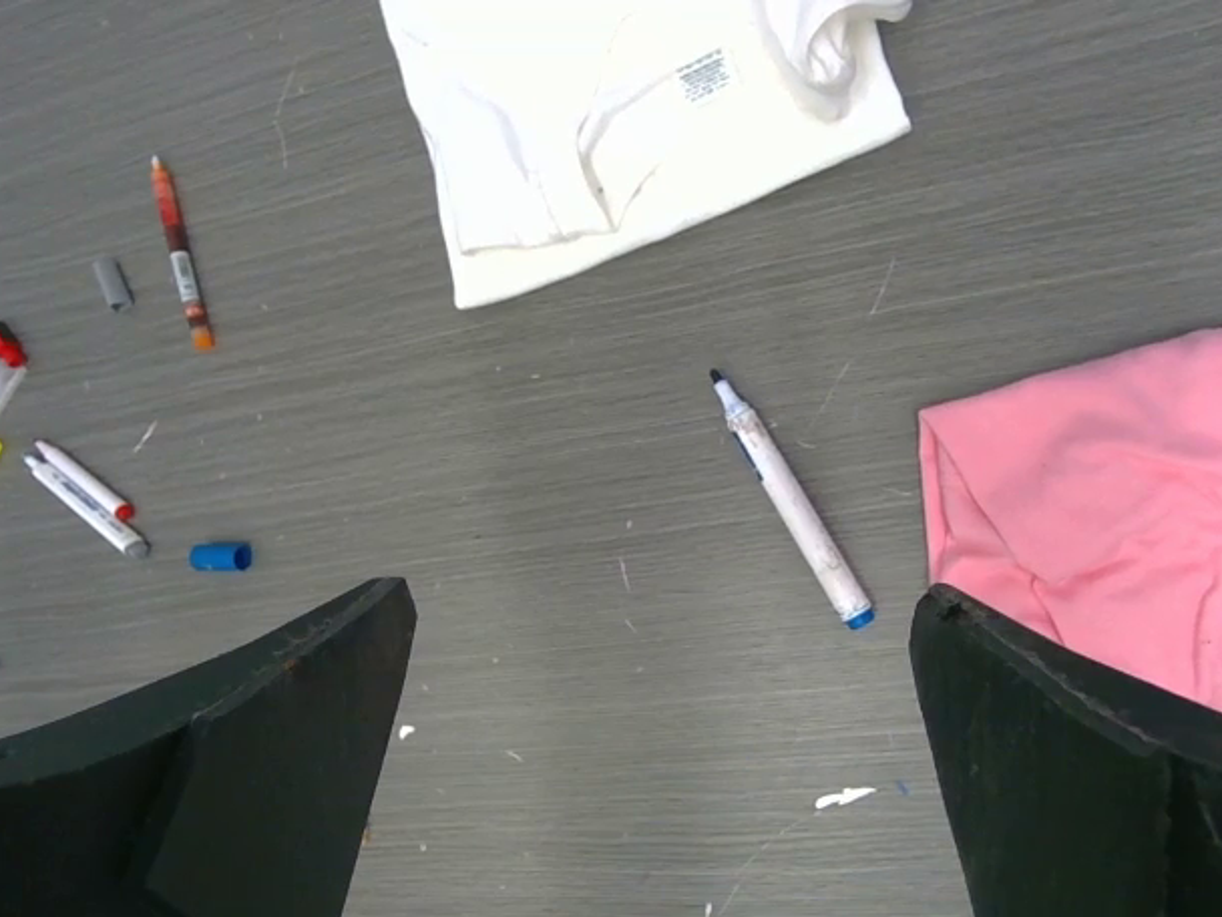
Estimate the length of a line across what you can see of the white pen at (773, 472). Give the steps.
Real size ≈ 13.8 cm
Edge pixels: (712, 371), (864, 624)
Size in pixels = √((864 − 712)² + (624 − 371)²) = 295 px
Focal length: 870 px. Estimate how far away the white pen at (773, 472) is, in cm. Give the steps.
Distance from the camera = focal length × real size ÷ size in pixels = 870 × 13.8 ÷ 295 = 40.7 cm
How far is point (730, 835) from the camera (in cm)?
42.5
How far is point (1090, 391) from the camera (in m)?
0.364
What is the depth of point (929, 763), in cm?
40.0
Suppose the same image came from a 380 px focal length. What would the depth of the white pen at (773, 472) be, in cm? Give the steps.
Distance from the camera = focal length × real size ÷ size in pixels = 380 × 13.8 ÷ 295 = 17.8 cm
